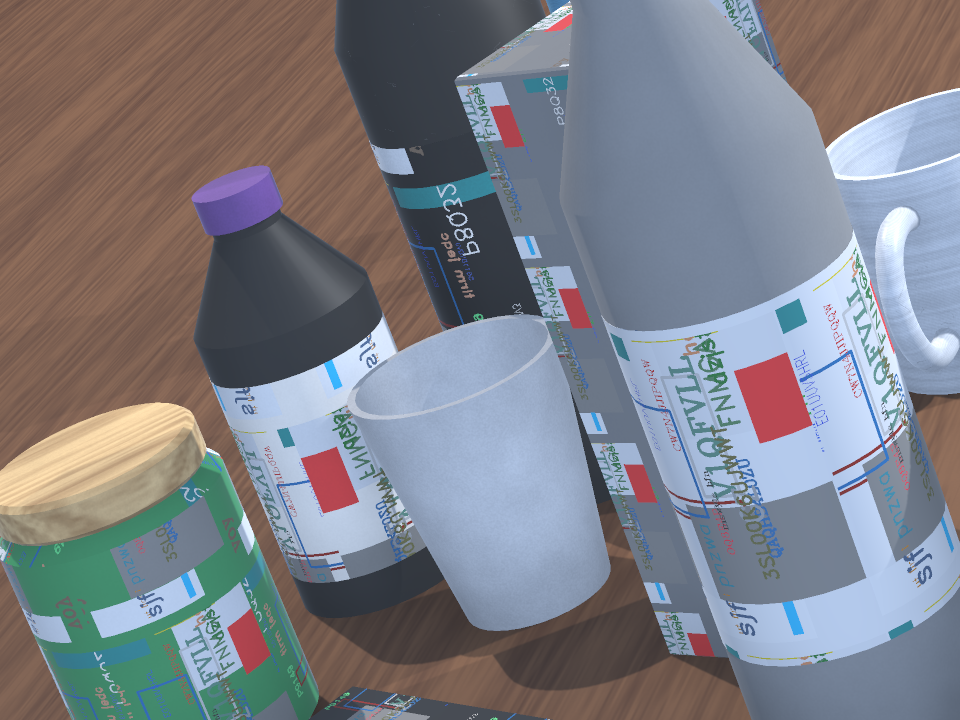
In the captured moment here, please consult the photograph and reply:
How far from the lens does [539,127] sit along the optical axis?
1.023m

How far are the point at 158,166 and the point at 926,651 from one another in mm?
1011

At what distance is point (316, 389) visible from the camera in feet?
3.917

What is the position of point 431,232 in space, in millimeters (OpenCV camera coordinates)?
(-17, -46, 1216)

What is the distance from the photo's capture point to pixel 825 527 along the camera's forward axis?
3.133ft

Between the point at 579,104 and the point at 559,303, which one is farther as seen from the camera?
the point at 559,303

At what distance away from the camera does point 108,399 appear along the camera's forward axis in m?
1.560

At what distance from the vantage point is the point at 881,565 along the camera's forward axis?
96.2 centimetres

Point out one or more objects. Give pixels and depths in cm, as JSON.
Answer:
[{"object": "bottle", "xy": [294, 393], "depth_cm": 119.4}, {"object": "cup", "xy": [490, 467], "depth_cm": 113.5}]

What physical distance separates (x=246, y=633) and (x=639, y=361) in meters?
0.227

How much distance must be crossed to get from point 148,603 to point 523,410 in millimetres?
141

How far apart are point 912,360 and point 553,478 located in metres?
0.137

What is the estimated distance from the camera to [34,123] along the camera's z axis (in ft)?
6.965

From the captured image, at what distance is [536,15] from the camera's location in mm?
1204

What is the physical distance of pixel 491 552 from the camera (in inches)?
45.31

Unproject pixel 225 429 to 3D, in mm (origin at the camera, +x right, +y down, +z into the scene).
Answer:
(-110, 30, 1464)

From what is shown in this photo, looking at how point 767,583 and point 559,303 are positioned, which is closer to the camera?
point 767,583

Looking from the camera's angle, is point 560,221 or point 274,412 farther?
point 274,412
